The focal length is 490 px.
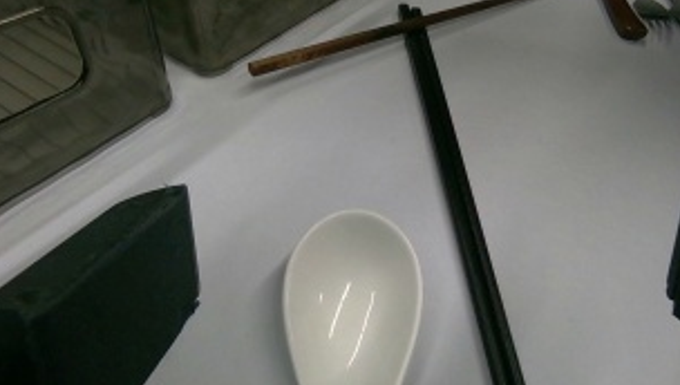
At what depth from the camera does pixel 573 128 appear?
0.225 m

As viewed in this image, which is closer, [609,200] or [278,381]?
[278,381]

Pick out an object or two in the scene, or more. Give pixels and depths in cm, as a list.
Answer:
- white spoon (354, 310): 14.9 cm
- black chopsticks (464, 213): 18.5 cm

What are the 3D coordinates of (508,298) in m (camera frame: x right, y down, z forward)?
(0.059, 0.037, 0.167)

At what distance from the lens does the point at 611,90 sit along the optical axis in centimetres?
24.6

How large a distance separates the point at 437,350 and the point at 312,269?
0.156 feet

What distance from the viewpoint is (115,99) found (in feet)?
0.644

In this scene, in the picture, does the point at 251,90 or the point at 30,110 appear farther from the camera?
the point at 251,90

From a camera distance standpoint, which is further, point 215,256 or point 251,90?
point 251,90

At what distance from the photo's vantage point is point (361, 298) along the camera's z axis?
0.151 meters

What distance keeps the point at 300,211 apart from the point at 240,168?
0.033 meters

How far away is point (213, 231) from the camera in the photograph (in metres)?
0.181

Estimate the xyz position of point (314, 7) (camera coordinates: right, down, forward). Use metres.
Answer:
(-0.014, -0.104, 0.271)

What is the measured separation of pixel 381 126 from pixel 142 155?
0.331 ft

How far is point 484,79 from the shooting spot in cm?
24.7

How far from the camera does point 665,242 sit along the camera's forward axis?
183mm

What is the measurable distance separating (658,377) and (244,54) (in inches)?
8.64

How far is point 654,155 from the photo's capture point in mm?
215
